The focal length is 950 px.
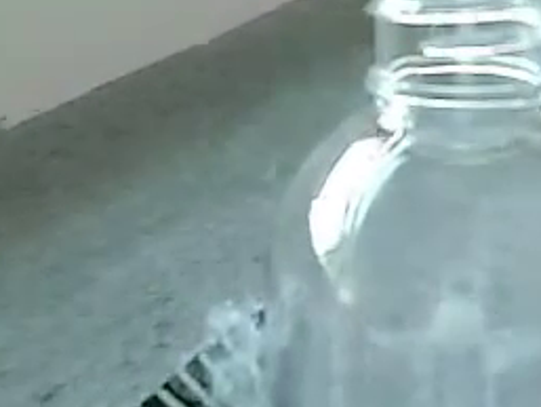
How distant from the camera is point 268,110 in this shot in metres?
0.49

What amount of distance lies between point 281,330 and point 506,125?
3.6cm

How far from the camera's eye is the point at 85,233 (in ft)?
1.36

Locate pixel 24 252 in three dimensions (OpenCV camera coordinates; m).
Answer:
(-0.103, 0.020, 0.409)

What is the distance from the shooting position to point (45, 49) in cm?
51.2

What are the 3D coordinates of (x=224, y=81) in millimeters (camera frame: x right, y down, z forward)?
(-25, -67, 525)

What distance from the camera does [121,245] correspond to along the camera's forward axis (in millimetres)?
403

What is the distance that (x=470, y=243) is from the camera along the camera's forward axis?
4.18 inches

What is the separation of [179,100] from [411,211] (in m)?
0.41

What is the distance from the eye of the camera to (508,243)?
106mm

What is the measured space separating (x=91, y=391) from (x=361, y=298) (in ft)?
0.78

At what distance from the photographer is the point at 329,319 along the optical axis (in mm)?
110

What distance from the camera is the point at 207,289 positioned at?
367mm

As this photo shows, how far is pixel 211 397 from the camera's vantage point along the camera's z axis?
11.3 centimetres

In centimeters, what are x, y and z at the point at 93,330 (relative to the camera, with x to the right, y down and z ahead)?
(-6.5, 4.6, 35.8)
